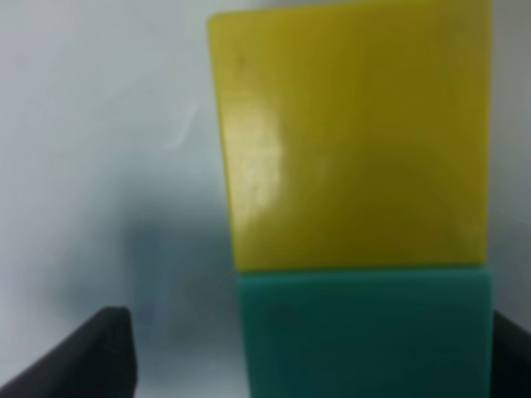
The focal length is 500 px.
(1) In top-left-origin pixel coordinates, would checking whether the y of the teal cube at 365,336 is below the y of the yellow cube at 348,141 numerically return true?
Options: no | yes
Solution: no
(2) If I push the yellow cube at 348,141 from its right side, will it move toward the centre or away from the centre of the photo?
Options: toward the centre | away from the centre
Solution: toward the centre
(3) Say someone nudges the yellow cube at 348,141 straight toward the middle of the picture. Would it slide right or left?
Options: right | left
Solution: left
